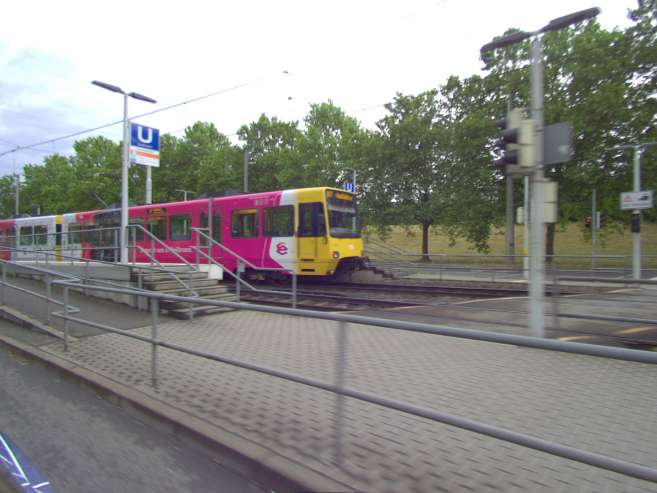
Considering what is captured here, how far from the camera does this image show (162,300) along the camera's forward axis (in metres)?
8.11

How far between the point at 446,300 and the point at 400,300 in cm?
134

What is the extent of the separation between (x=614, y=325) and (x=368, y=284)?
30.5 feet

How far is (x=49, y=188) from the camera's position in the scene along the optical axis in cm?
6176

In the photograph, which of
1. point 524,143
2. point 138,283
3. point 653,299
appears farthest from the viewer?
point 653,299

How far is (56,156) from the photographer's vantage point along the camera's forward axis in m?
66.6

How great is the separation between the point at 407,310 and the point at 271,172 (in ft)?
120

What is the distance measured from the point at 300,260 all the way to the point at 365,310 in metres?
4.89

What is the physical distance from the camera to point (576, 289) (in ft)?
40.0

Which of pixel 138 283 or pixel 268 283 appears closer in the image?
pixel 138 283

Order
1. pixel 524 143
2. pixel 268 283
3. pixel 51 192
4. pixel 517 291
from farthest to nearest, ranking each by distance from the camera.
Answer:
pixel 51 192 > pixel 268 283 > pixel 517 291 > pixel 524 143

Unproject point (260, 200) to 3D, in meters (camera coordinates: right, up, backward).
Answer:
(-2.56, 1.70, -15.46)

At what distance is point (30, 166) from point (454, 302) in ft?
250

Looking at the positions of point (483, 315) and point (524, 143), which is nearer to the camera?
point (524, 143)

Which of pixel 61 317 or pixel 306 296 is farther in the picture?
pixel 306 296

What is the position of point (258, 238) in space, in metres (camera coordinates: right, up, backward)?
(-3.04, 0.34, -17.74)

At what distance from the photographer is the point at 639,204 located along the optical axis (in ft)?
82.5

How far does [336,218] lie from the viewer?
53.9ft

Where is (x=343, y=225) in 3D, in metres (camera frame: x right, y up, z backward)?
(0.58, 0.81, -16.15)

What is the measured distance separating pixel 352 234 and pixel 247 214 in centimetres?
599

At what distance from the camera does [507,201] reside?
112ft

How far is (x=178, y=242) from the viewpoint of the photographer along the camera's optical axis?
18138 millimetres

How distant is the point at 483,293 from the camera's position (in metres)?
12.9
